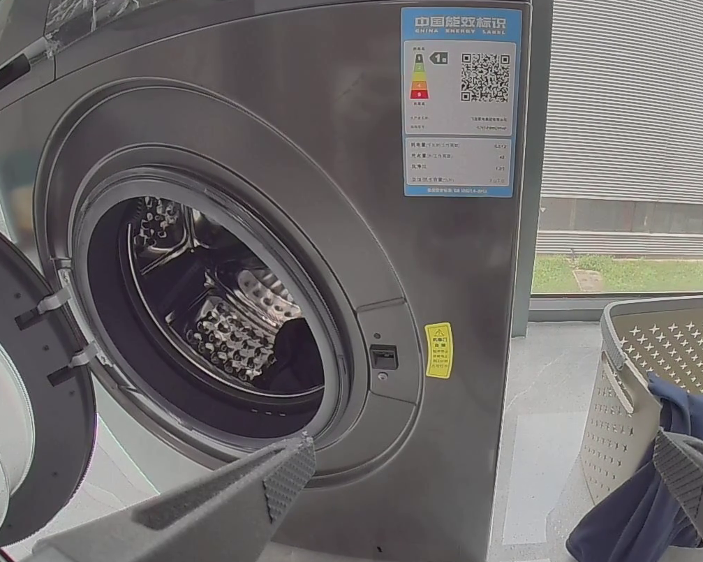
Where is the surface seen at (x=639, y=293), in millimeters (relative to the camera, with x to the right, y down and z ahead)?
(930, 55, 935)

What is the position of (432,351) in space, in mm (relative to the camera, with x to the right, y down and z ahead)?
(59, 54, 270)

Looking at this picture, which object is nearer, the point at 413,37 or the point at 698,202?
the point at 413,37

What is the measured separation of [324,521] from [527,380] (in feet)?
1.93

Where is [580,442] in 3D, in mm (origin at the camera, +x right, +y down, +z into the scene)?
(453, 356, 620)

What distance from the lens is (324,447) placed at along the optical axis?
15.29 inches

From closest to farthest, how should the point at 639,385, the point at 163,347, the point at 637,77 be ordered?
the point at 639,385 → the point at 163,347 → the point at 637,77

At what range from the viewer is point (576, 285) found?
3.247 ft

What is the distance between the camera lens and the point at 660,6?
54.8 centimetres

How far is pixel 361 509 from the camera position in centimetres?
43.3

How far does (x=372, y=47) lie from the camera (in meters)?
0.18

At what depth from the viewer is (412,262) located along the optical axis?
0.24 meters

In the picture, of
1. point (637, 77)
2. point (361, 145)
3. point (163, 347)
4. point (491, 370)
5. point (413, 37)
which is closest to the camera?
point (413, 37)

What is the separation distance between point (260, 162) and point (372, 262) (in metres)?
0.10

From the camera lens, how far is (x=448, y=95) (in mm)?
182

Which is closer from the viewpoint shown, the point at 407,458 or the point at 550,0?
the point at 407,458

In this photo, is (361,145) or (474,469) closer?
(361,145)

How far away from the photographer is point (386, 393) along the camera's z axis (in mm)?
317

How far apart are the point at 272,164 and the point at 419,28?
4.98 inches

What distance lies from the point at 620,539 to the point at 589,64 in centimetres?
102.6

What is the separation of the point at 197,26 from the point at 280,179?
0.12m

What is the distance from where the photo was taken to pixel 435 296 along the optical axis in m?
0.25
